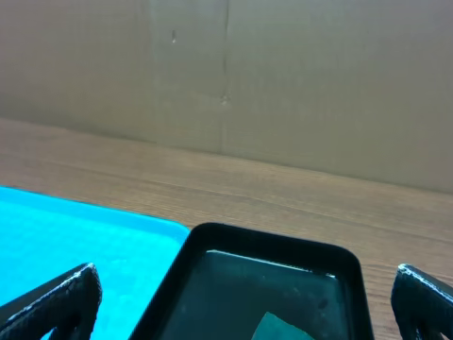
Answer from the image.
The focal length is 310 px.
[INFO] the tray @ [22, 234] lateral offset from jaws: left by 275 mm
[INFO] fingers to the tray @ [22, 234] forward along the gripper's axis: 232 mm
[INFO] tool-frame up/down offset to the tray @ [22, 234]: down by 158 mm
